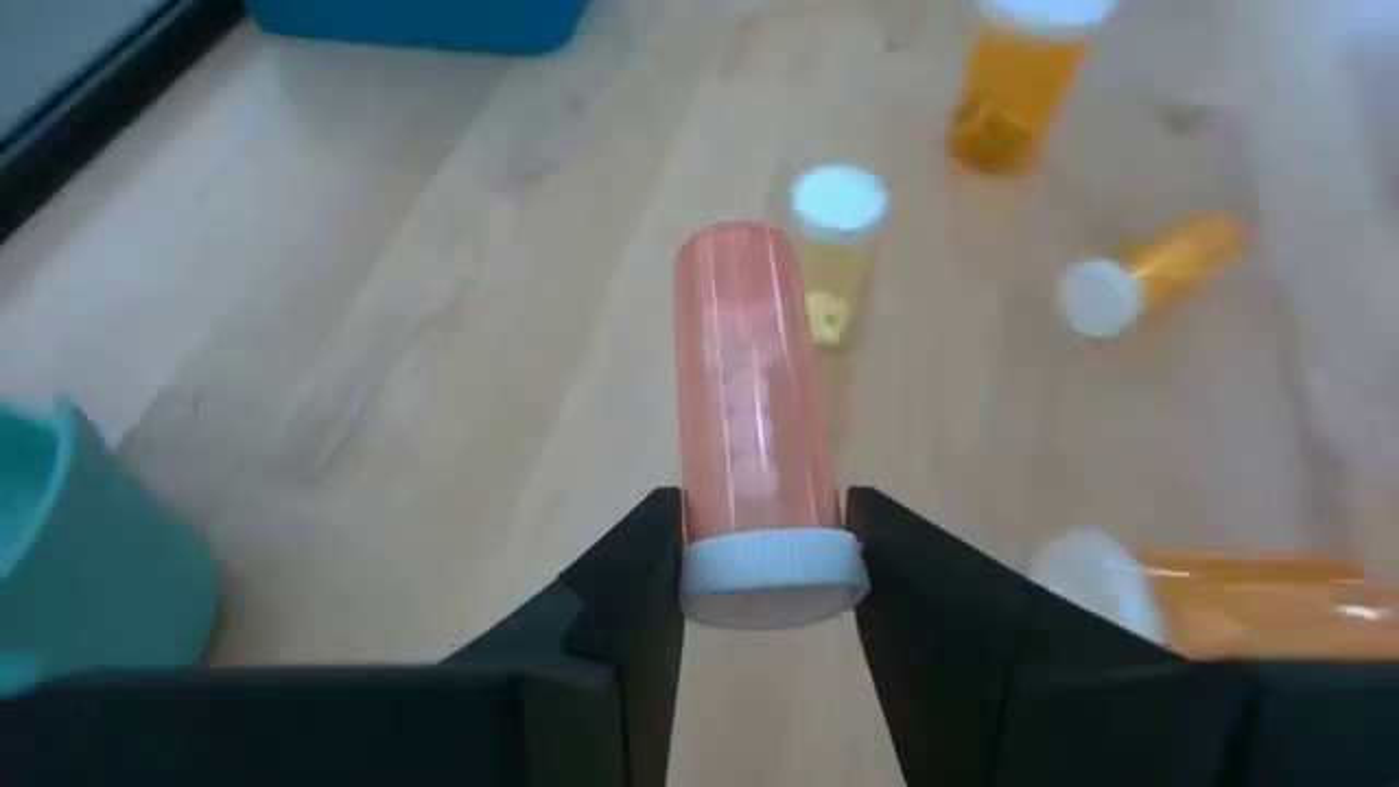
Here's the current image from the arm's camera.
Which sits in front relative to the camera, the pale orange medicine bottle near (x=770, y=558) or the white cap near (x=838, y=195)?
the pale orange medicine bottle
